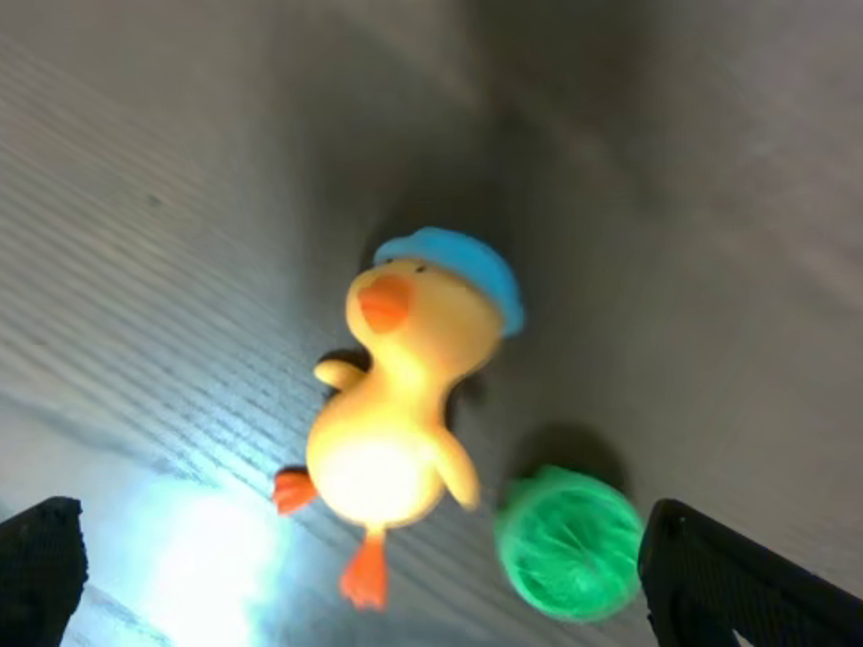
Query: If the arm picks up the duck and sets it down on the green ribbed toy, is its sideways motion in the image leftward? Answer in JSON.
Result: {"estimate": "no"}
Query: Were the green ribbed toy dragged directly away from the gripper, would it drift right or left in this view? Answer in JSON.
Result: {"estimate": "right"}
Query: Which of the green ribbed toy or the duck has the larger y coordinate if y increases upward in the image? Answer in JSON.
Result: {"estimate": "the duck"}
